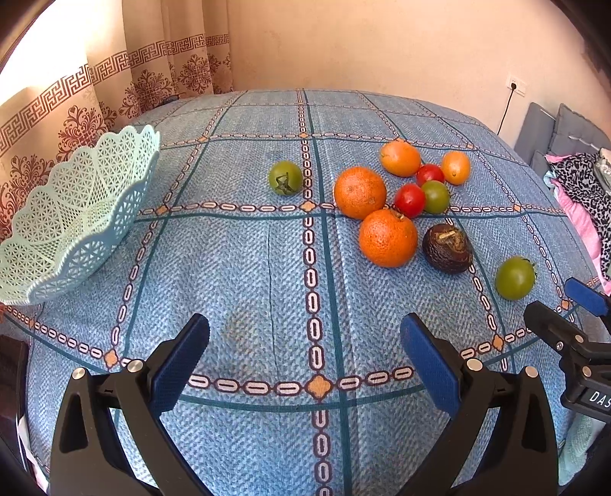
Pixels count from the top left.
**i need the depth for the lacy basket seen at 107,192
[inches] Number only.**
7.4

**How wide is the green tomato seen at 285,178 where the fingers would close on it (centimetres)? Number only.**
2.8

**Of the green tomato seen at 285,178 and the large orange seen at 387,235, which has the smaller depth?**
large orange

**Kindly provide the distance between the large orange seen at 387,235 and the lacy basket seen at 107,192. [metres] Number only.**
0.279

